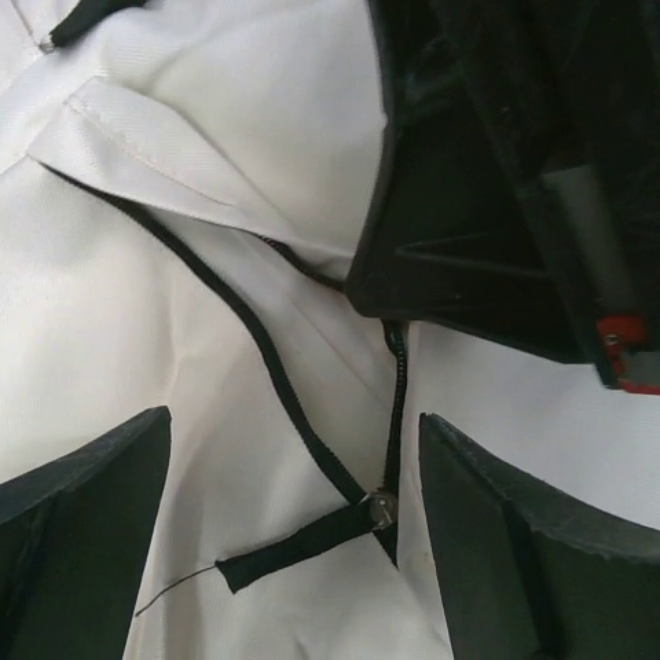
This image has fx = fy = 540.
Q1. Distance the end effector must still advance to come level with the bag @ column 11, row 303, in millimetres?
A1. 51 mm

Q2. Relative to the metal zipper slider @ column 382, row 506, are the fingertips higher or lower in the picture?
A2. higher

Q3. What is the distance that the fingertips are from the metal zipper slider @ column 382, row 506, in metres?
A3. 0.049 m

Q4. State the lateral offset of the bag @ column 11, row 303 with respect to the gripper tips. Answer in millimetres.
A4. left by 99 mm

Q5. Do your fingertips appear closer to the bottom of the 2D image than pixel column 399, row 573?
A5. no

